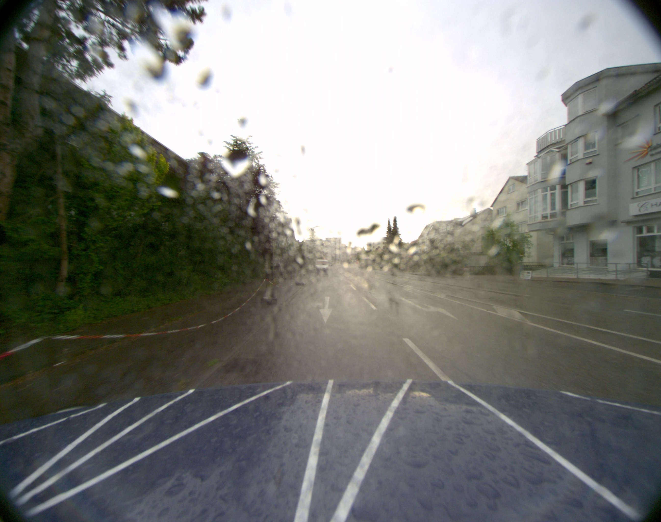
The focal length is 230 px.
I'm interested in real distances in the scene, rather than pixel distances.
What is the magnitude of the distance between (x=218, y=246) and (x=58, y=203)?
600 centimetres

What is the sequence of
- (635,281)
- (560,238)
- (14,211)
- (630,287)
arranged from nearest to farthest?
(14,211) < (630,287) < (635,281) < (560,238)

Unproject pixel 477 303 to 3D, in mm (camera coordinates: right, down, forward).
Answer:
(5506, 1525, 8794)

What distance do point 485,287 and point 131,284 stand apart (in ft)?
56.8

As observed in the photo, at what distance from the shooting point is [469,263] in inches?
1202

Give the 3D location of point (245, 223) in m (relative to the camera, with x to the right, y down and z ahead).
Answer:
(-5.45, -2.55, 14.71)

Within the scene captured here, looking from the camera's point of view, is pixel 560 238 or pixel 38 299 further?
pixel 560 238

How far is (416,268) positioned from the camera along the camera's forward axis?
39.5 metres

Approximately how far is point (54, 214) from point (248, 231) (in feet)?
26.6

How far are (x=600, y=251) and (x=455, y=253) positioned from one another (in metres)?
15.6

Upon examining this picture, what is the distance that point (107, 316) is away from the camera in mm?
6356

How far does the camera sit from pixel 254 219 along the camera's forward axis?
15.3 meters

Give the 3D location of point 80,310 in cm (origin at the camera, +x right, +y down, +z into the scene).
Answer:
(-697, 130, 644)

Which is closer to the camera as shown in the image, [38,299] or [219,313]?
[38,299]

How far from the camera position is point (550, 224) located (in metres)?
17.0

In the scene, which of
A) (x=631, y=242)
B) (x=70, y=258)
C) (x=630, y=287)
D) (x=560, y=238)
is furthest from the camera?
(x=560, y=238)

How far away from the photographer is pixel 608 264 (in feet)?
47.2

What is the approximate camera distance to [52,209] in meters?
6.03

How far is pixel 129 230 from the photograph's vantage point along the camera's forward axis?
785 cm

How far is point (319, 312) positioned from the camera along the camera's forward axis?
7.94m

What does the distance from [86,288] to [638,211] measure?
80.7 ft

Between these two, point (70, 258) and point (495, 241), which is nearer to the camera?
point (70, 258)

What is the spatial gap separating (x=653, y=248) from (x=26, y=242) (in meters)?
27.4
